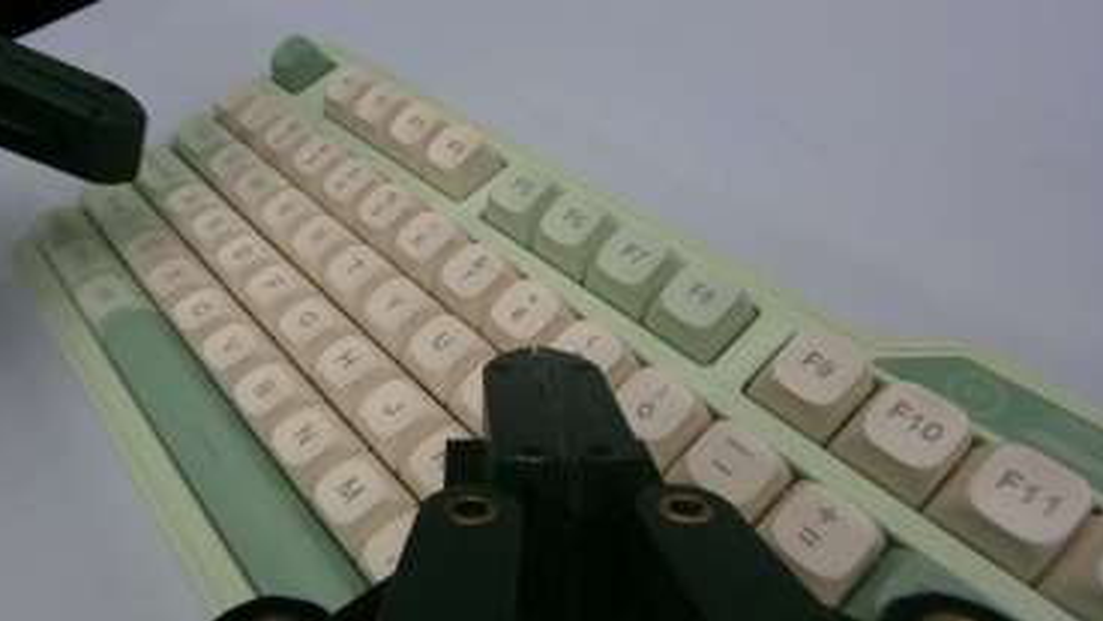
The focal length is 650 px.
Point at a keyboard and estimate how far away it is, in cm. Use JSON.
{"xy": [340, 247], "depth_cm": 18.2}
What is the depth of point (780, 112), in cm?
23.1
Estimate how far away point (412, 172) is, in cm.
19.9
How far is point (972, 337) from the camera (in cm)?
16.7
